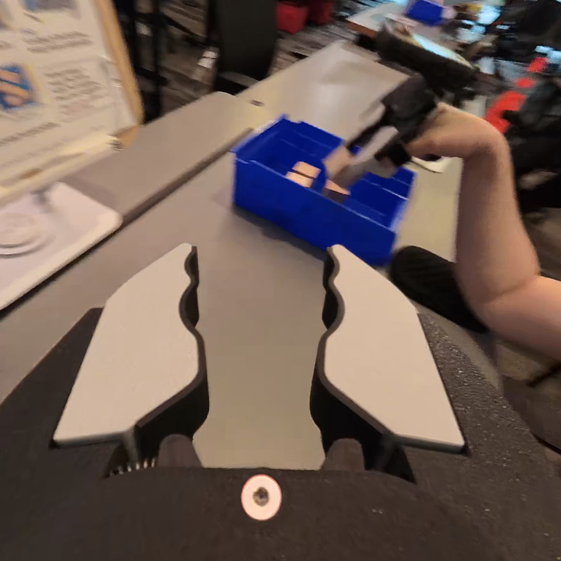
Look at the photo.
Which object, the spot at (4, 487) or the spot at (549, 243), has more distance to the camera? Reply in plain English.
Comparing how far the spot at (4, 487) and the spot at (549, 243) are from the camera, the farther is the spot at (549, 243).
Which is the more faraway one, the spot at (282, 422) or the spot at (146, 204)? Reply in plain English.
When the spot at (282, 422) and the spot at (146, 204) are compared by camera distance, the farther is the spot at (146, 204).
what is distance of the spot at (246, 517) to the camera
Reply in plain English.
From the lens, the spot at (246, 517) is about 49 millimeters away.
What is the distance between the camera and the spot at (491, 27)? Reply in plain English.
From the lens, the spot at (491, 27) is about 3444 millimeters away.
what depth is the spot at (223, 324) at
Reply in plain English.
The distance from the camera to the spot at (223, 324) is 422 millimeters.
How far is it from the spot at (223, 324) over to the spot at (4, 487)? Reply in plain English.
The spot at (223, 324) and the spot at (4, 487) are 372 millimeters apart.
